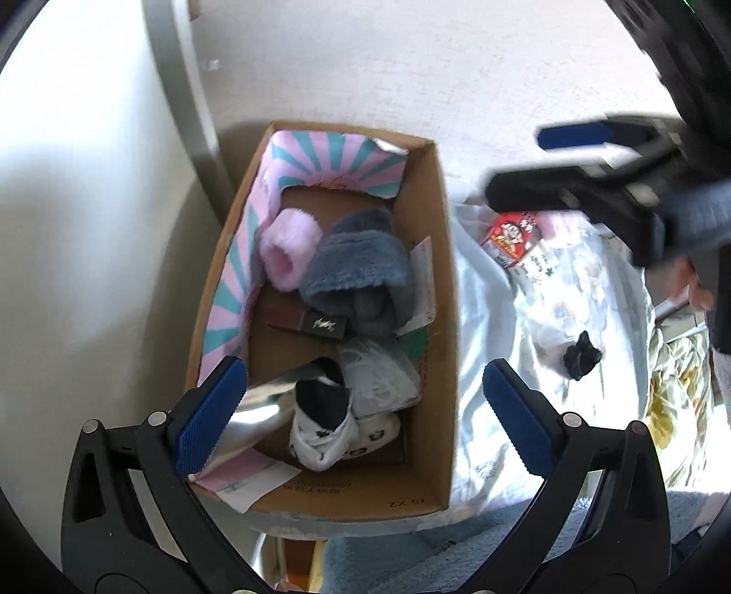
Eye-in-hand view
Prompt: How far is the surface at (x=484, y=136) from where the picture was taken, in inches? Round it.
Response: 10 in.

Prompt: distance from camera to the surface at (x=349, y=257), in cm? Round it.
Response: 23 cm.

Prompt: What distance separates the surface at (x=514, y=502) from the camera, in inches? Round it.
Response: 9 in.

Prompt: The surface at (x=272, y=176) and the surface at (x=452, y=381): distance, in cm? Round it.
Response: 26 cm.

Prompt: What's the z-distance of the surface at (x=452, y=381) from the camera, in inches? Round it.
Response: 7 in.

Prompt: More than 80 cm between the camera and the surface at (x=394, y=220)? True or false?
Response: False.

